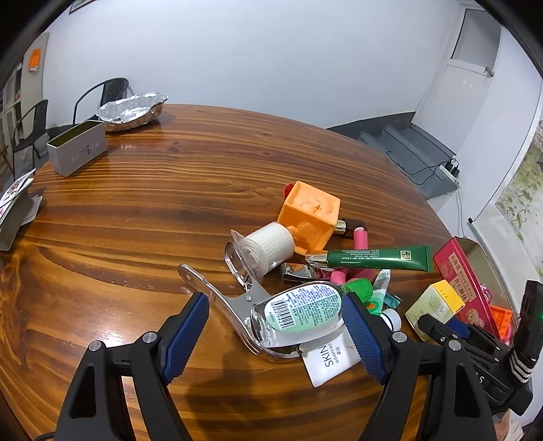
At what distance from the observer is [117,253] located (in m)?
0.163

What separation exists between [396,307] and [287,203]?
0.177 metres

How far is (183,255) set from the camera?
0.611ft

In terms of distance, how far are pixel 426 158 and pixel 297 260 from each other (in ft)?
5.404

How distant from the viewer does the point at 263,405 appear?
118 millimetres

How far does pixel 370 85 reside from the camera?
1332 mm

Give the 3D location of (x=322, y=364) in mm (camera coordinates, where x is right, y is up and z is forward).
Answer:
(38, -101, 145)

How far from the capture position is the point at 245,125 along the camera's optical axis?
465 millimetres

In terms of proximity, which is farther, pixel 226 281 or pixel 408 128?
pixel 408 128

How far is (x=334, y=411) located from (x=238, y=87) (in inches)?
74.85

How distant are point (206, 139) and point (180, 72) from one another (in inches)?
62.68

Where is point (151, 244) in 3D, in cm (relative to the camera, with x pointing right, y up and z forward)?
(-12.3, -0.5, 18.4)

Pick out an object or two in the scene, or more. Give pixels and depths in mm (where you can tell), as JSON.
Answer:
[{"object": "round wooden table", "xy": [143, 210], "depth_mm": 208}, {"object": "metal clip", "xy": [217, 295], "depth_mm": 145}, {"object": "orange cube", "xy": [311, 212], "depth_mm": 195}, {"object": "foil tray", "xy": [131, 110], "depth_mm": 397}, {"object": "grey box", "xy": [76, 148]}, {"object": "green tube", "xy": [373, 259], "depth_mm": 172}]

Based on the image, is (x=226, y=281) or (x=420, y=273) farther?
(x=420, y=273)

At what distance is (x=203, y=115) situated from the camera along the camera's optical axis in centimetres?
46.1

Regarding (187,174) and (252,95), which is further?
(252,95)

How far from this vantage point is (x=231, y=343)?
0.478ft

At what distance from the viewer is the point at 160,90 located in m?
1.273
